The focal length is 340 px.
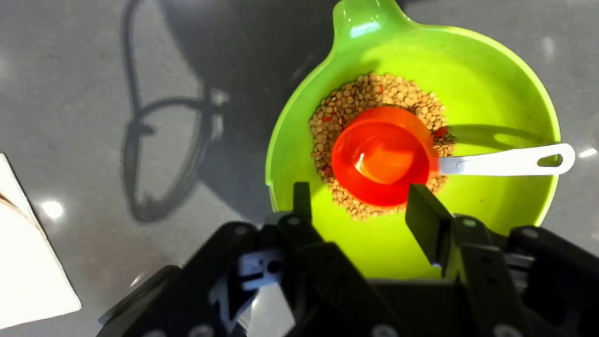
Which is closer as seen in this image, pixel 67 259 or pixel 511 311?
pixel 511 311

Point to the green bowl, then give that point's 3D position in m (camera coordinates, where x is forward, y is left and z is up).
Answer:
(505,84), at (0.222, -0.132, 0.055)

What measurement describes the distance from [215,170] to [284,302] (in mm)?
157

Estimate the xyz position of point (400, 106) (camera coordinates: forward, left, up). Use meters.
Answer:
(0.279, -0.082, 0.051)

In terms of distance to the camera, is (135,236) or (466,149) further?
(135,236)

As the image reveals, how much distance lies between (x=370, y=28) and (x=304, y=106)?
6.5 centimetres

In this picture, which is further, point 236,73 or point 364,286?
point 236,73

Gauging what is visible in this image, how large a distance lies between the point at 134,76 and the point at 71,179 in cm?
11.2

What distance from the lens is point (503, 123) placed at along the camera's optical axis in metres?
0.248

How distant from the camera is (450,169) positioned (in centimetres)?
24.2

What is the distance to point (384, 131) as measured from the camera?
27.6 centimetres

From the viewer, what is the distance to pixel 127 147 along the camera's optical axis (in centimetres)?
30.0

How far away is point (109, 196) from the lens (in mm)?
313

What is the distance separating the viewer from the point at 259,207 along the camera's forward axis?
1.055ft

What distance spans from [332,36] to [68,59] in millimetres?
214

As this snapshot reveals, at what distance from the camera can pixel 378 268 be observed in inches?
11.65

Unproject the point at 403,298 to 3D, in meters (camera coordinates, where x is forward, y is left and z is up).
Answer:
(0.090, -0.027, -0.034)

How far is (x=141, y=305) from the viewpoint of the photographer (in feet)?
1.052
